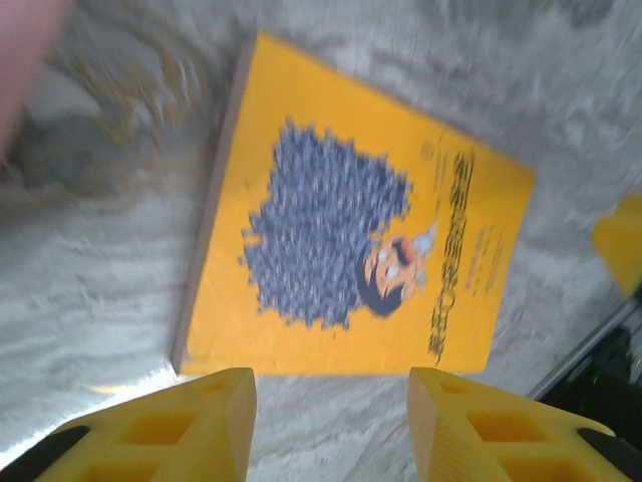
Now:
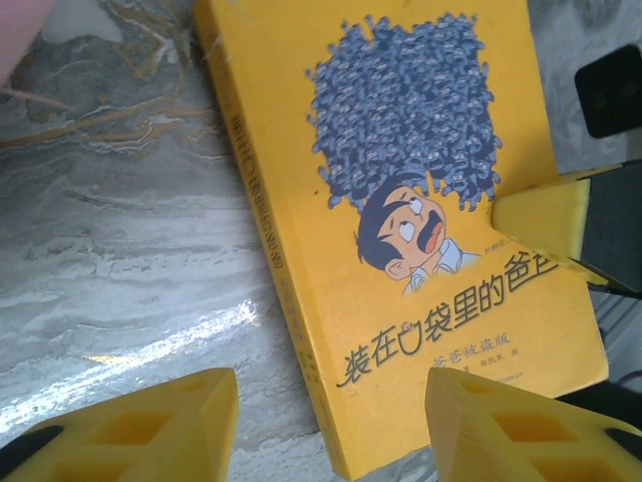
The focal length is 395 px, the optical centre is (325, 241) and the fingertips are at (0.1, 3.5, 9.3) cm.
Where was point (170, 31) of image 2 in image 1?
[141, 95]
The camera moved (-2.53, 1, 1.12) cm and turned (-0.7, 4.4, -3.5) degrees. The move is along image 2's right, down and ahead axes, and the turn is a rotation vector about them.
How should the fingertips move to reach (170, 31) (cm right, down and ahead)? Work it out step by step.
In image 1: (141, 95)
Lens distortion: small
Corrected for the turn = (141, 95) rotated by (0.7, -4.4, 3.5) degrees = (112, 71)
Shift in x = 112 - 170 = -58 px
Pixels from centre = 112 - 325 = -213 px
Depth = (focal length * move right - pixels from centre * move ahead) / shift = (395 * (-2.53) - (-213) * 1.12) / (-58) = (-999.35 - (-238.56)) / (-58) = -760.79 / (-58) = 13.1 cm
Right of the camera = (x - centre x) * depth / focal length = (170 - 325) * 13.1 / 395 = -5.1 cm
Down from the camera = (y - centre y) * depth / focal length = (31 - 241) * 13.1 / 395 = -7.0 cm
Offset = (right, down, depth) - fingertips = (-5.1, -7.0, 13.1) - (0.1, 3.5, 9.3) = (-5.2, -10.5, 3.8) cm
If I closed now, would that point be between the fingertips? no
